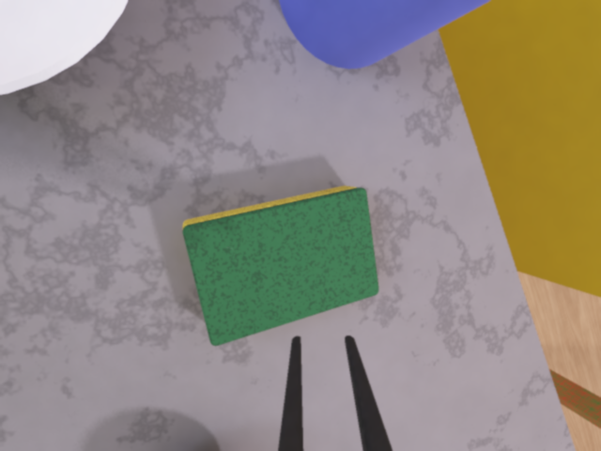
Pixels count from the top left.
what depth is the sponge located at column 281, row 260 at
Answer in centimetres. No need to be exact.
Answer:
Approximately 18 centimetres.
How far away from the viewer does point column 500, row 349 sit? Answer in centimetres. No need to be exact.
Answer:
I'd say 27 centimetres.
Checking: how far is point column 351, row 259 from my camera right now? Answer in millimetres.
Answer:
Approximately 189 millimetres.
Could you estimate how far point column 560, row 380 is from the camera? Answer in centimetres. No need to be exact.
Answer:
The depth is 122 centimetres.
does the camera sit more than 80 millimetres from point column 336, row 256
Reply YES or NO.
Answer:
YES.
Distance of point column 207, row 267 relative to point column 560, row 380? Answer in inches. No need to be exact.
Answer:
About 60 inches.
